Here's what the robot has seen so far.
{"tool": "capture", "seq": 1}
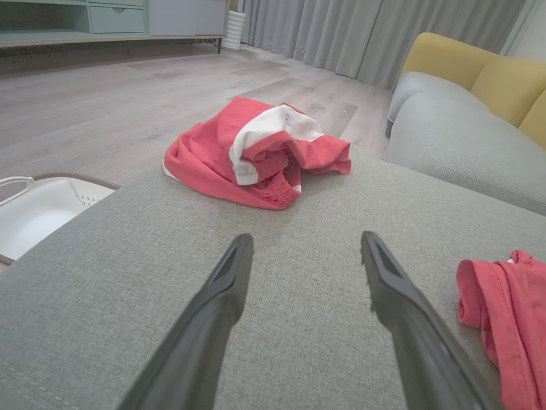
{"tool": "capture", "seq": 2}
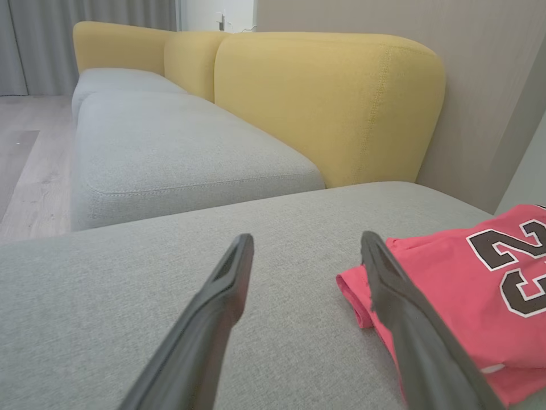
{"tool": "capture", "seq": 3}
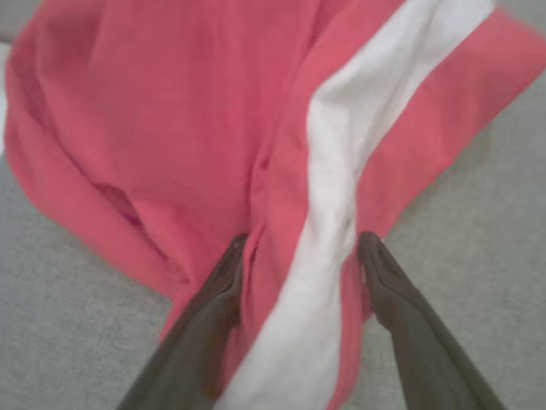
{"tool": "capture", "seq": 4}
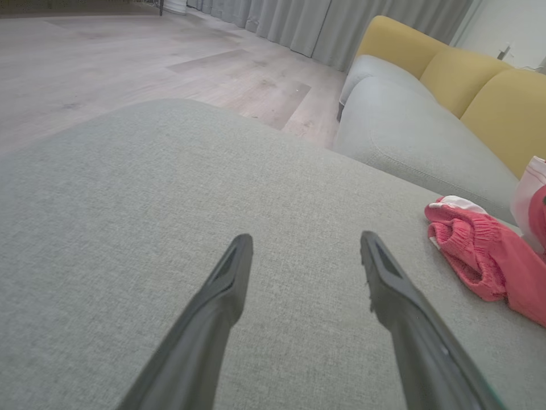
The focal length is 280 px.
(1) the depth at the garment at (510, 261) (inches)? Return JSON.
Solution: {"value_in": 9.0}
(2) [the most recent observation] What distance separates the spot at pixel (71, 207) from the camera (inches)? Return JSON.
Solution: {"value_in": 8.8}
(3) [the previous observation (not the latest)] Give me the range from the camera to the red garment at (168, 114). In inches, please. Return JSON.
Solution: {"value_in": 4.8}
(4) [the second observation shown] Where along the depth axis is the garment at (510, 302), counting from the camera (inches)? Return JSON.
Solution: {"value_in": 8.5}
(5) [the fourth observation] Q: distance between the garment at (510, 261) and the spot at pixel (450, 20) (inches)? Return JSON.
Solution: {"value_in": 153.2}
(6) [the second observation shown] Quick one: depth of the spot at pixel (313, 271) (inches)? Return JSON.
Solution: {"value_in": 11.4}
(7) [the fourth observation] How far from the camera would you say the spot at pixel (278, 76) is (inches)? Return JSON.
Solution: {"value_in": 89.8}
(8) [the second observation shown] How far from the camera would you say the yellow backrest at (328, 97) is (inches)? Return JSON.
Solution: {"value_in": 30.5}
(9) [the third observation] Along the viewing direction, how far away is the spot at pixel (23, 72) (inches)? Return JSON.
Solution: {"value_in": 5.2}
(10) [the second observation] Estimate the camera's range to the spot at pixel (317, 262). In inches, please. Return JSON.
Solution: {"value_in": 11.9}
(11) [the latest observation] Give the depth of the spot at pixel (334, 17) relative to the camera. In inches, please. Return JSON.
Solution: {"value_in": 127.7}
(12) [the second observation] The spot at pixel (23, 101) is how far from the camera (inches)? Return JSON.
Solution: {"value_in": 104.4}
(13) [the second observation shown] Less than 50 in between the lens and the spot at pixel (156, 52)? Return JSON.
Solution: {"value": false}
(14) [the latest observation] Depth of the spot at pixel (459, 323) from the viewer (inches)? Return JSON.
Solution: {"value_in": 8.4}
